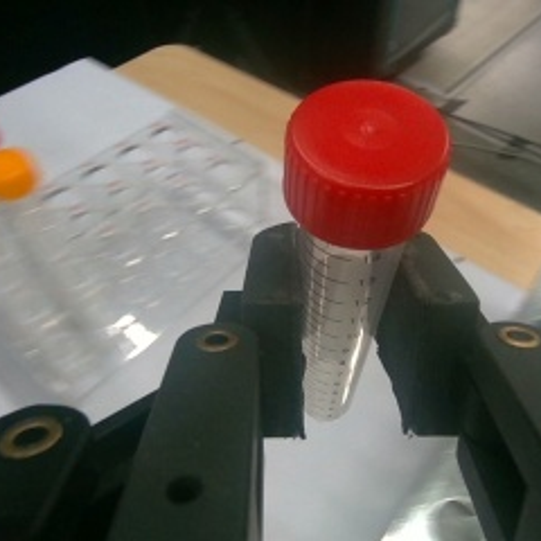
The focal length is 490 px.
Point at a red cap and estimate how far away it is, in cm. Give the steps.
Location: (366, 140)
Opposite edges: (367, 82), (367, 249)
Apparent size = 249 − 82 = 167 px
True size ≈ 2.1 cm
Depth = focal length × true size ÷ apparent size = 490 × 2.1 ÷ 167 = 6.2 cm
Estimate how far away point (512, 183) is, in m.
1.424
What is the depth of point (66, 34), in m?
0.861
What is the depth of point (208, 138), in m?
0.290
